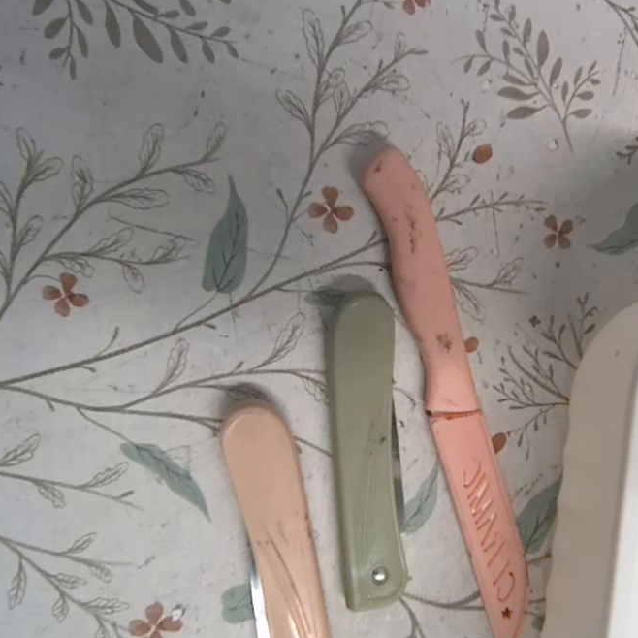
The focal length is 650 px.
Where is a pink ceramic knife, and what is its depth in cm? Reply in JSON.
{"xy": [392, 185], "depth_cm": 21.8}
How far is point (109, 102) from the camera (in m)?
0.206
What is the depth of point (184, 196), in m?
0.212
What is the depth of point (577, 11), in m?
0.241
